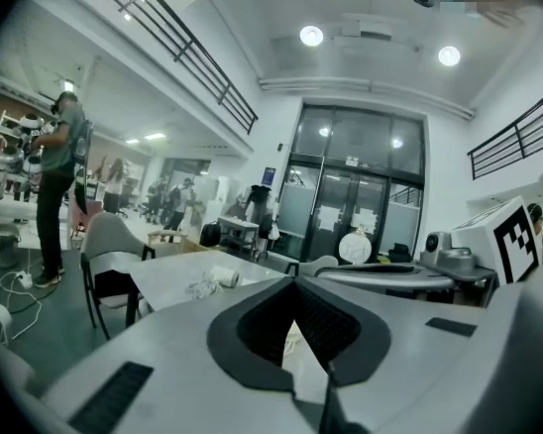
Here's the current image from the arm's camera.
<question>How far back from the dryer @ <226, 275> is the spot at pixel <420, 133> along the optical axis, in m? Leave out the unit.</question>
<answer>1.82</answer>
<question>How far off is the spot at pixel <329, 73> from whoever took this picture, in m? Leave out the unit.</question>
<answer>2.72</answer>
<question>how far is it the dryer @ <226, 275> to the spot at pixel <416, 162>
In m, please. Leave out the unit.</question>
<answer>4.45</answer>
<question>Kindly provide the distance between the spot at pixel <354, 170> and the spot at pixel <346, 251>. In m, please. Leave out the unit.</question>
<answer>3.29</answer>
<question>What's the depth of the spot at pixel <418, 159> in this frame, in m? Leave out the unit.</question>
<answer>2.50</answer>
